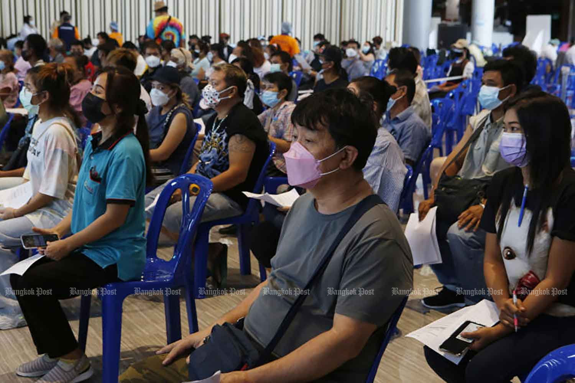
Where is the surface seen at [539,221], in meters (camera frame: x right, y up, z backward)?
(0.68, -0.08, -1.97)

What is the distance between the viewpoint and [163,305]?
11.1 feet

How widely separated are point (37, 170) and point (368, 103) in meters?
1.74

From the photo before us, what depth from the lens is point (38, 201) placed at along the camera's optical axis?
2.96 m

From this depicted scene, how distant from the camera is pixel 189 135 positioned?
4.11 m

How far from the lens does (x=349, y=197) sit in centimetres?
168

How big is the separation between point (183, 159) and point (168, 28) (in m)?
8.34

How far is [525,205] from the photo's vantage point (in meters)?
2.02

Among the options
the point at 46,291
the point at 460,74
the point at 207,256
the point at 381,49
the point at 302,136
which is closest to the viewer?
the point at 302,136

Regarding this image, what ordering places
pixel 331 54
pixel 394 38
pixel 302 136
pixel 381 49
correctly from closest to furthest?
pixel 302 136
pixel 331 54
pixel 381 49
pixel 394 38

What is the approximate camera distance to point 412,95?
4199mm

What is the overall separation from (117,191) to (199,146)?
2.59m

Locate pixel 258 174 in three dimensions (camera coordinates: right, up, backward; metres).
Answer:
(-0.14, 0.08, -3.55)

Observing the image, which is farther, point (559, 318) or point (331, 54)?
point (331, 54)

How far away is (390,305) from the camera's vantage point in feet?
5.07

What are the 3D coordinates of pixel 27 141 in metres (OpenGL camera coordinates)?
(-1.47, 0.29, -4.12)

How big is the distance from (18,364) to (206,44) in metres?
8.37

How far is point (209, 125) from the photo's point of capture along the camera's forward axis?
3699 millimetres

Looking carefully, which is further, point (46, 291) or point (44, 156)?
point (44, 156)

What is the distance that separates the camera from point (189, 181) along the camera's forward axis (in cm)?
274

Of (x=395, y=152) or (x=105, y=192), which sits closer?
(x=105, y=192)

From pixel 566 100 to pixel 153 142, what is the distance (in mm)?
7779

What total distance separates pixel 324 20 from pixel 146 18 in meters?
6.11
